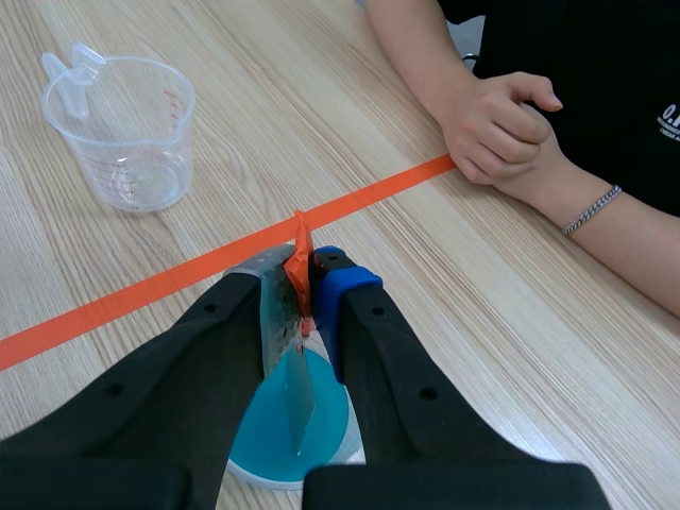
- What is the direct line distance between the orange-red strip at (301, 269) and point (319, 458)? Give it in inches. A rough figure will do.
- 6 in
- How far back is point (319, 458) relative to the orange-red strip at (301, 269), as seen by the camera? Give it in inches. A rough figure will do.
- 5 in
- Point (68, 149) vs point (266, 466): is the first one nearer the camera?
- no
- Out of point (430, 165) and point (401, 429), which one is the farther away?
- point (430, 165)
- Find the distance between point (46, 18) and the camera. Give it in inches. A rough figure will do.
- 17 in
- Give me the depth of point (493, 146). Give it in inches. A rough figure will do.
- 15 in
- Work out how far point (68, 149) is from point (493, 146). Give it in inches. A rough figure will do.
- 15 in
